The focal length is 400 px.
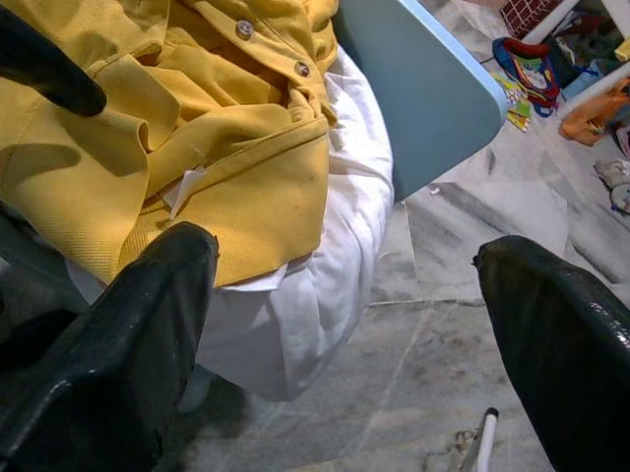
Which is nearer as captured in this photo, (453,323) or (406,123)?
(406,123)

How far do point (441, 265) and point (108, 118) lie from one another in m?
0.996

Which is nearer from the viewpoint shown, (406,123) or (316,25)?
(316,25)

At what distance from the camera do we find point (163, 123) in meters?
0.217

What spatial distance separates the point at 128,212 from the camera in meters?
0.207

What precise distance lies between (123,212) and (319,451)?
2.505 feet

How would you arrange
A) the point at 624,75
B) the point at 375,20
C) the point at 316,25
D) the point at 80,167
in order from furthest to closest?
1. the point at 624,75
2. the point at 375,20
3. the point at 316,25
4. the point at 80,167

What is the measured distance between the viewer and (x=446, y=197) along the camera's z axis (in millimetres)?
1180

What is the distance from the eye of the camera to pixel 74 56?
0.211 m

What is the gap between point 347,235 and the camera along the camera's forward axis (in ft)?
0.949

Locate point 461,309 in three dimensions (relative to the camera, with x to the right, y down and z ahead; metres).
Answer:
(0.388, 0.195, 1.043)

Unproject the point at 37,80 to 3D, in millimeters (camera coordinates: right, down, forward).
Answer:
(-103, -58, 148)

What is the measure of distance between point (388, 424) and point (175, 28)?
86.9 centimetres

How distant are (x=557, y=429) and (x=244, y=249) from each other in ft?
0.528

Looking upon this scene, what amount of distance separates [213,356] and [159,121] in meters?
0.148

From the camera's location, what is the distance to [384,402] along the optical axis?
2.917 feet

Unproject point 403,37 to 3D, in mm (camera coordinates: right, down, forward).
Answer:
(83, -182, 364)

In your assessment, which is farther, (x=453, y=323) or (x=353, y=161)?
(x=453, y=323)

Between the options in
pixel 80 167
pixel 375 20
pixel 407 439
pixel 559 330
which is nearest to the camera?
pixel 559 330

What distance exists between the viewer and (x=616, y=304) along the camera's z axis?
0.216 ft

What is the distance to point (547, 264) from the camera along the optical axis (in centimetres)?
7.7

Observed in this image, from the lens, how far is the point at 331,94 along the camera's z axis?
342mm

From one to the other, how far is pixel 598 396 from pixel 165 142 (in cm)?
21.3
